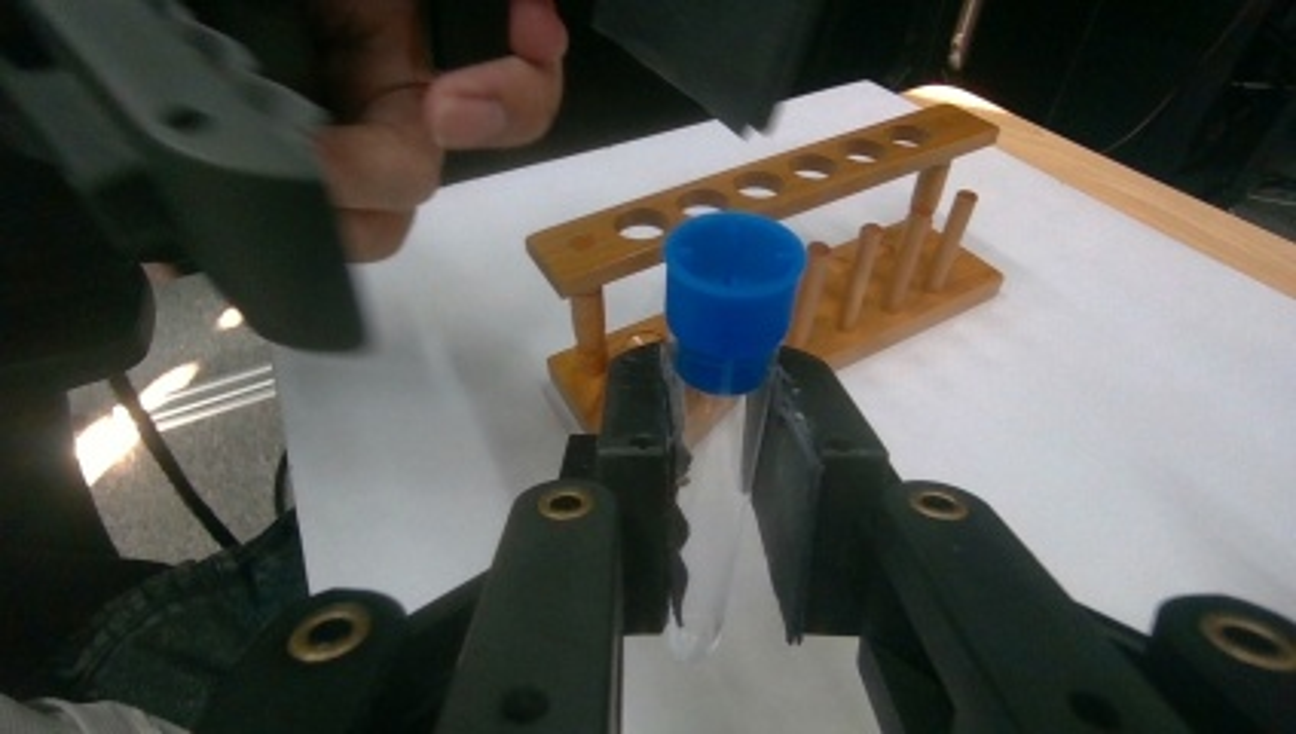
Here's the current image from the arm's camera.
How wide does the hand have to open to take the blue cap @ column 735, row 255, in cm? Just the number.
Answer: 1.2
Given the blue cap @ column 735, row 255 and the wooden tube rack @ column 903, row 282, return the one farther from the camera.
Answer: wooden tube rack
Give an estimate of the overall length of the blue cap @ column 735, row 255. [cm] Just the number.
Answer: 1.9
